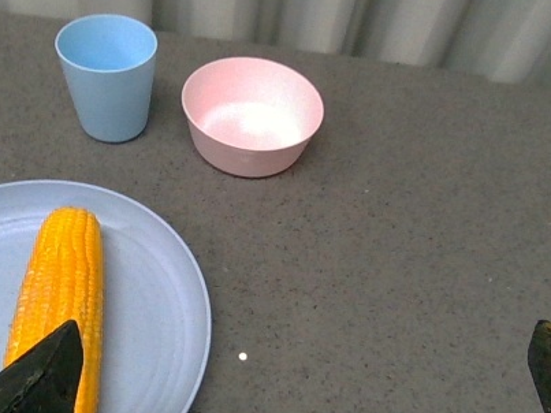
From the gripper's fingertips, which is farther away: the corn or the cup? Format: JSON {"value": "cup"}
In this photo, with respect to the bowl near (253, 111), does the corn appear left or right? Format: JSON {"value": "left"}
In the image, should the cup move up or down to reach the bowl near (253, 111)? Format: JSON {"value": "down"}
Suppose the corn doesn't move. Would the bowl near (253, 111) have to travel farther from the camera or closer to the camera to reach it? Format: JSON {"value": "closer"}
